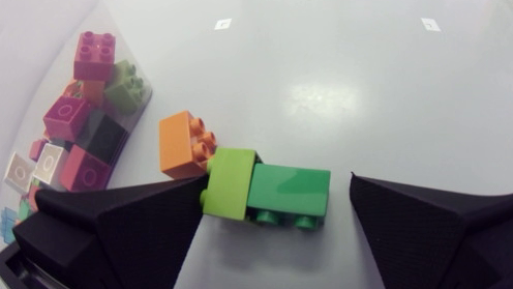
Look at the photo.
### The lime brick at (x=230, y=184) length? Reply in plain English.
close to 2.8 cm

